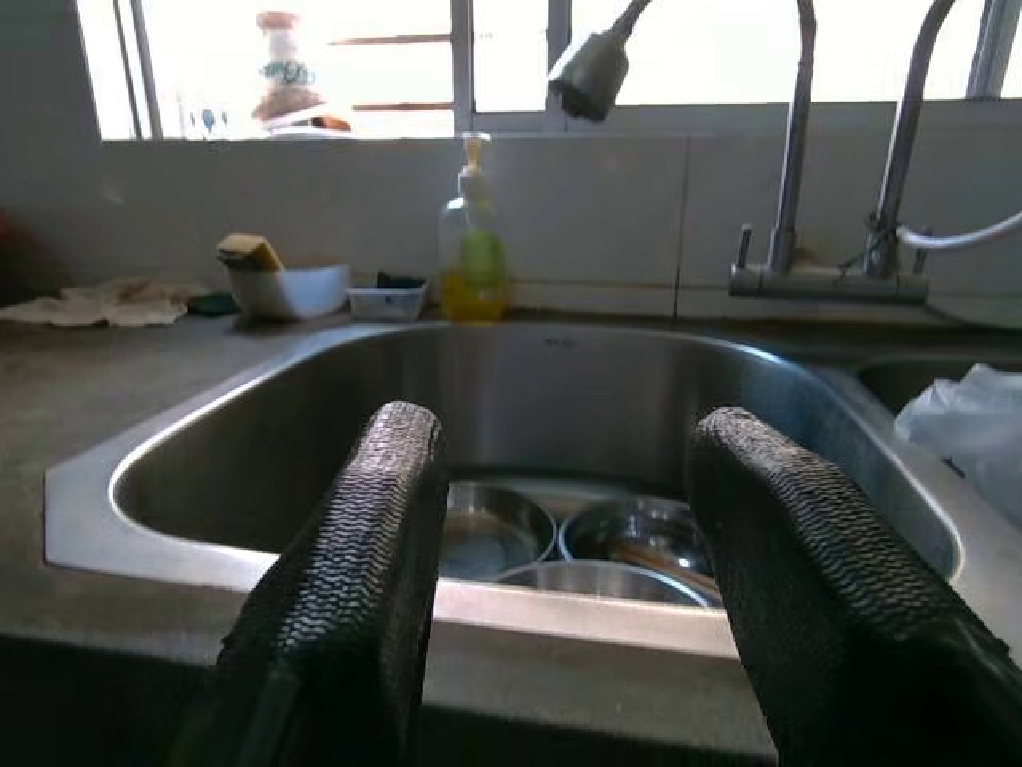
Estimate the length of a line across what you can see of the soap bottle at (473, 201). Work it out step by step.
Real size ≈ 18.9 cm
Endpoints: (473, 133), (473, 321)
Apparent size = 321 − 133 = 188 px
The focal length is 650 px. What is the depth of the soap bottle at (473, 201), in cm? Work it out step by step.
Distance from the camera = focal length × real size / apparent size = 650 × 18.9 / 188 = 65.3 cm
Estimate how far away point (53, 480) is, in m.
0.328
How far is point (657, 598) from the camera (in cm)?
45.2
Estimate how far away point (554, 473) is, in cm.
70.9
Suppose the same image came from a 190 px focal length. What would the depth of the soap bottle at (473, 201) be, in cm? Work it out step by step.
Distance from the camera = focal length × real size / apparent size = 190 × 18.9 / 188 = 19.1 cm
